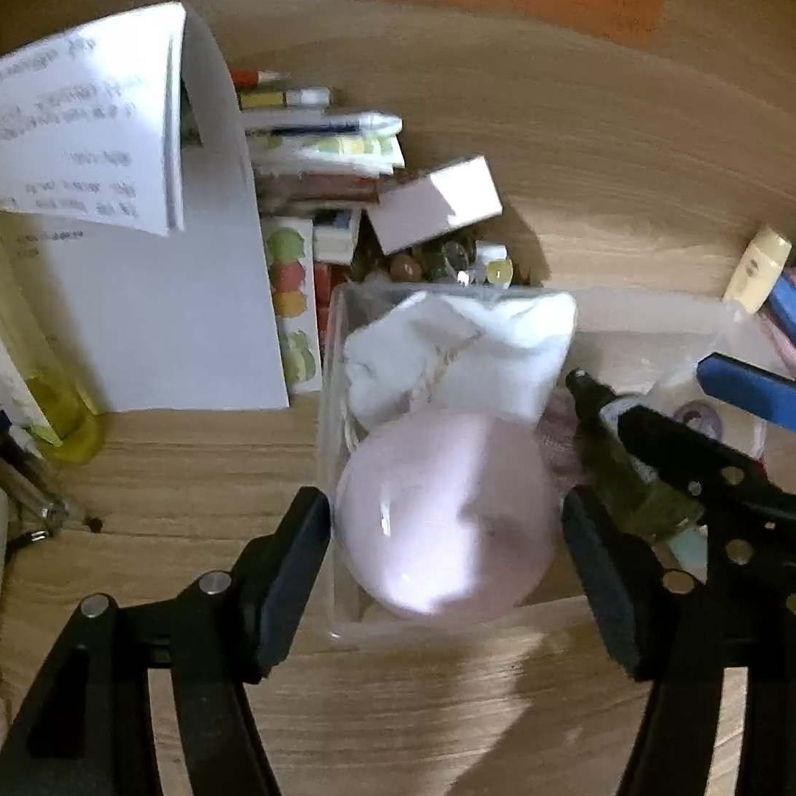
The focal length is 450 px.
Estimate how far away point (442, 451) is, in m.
0.093
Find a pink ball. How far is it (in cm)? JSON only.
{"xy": [448, 514], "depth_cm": 8.6}
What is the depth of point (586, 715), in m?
0.151
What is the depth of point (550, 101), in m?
0.254
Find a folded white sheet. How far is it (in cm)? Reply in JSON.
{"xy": [107, 151], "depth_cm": 9.0}
